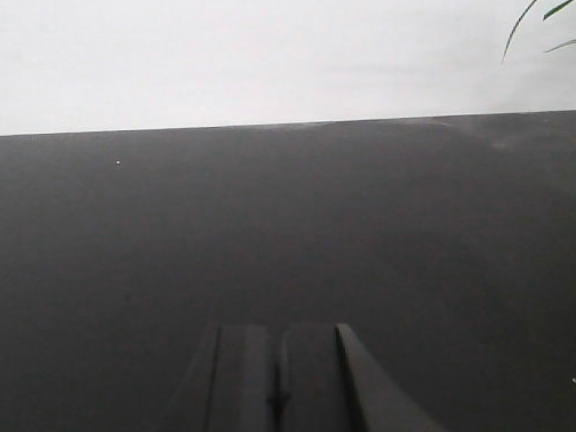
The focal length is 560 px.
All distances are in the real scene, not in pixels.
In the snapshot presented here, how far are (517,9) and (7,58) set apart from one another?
27.26 inches

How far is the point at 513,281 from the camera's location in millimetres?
450

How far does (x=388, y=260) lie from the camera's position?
0.481 metres

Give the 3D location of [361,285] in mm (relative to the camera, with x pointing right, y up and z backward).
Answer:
(58, -54, -447)

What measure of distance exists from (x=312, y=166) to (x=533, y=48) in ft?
1.306

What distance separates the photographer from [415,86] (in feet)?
2.751

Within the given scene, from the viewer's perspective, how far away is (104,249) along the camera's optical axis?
19.63 inches

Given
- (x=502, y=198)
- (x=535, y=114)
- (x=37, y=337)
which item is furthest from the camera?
(x=535, y=114)

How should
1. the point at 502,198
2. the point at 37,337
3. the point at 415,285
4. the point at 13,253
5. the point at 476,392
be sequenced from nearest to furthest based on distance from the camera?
the point at 476,392 < the point at 37,337 < the point at 415,285 < the point at 13,253 < the point at 502,198

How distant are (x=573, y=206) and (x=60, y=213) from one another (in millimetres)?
511

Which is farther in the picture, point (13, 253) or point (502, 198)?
point (502, 198)

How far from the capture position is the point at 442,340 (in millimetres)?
386

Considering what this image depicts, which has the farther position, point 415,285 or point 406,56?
point 406,56

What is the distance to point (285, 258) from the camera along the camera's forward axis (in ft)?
1.587

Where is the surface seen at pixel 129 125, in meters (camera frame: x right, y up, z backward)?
(-0.226, 0.130, -0.808)

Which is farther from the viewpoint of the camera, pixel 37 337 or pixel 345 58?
pixel 345 58

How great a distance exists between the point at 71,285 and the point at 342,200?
277mm

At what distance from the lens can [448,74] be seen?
83.5 cm

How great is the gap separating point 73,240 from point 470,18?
60.5 centimetres

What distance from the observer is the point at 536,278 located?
45.5cm

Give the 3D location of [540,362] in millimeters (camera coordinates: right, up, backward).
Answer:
(159, -93, -365)

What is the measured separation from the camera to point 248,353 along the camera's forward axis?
10.1 centimetres

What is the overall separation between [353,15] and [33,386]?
0.622 m
